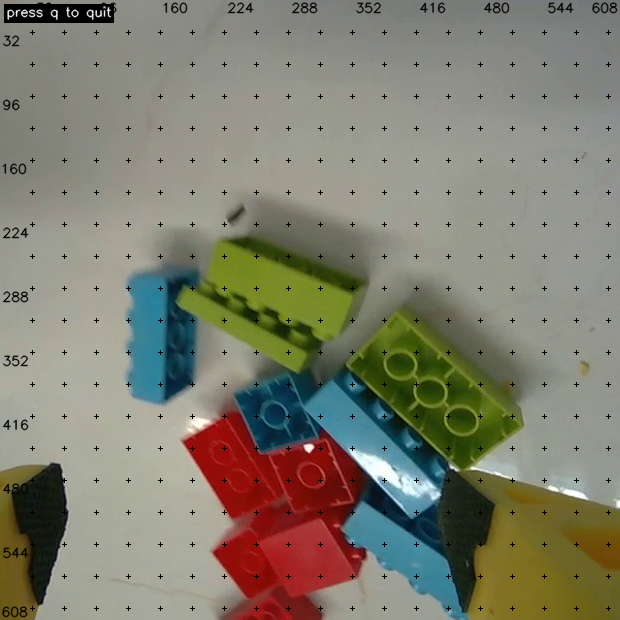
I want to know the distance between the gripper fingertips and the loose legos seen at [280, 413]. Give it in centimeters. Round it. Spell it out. fourteen centimetres
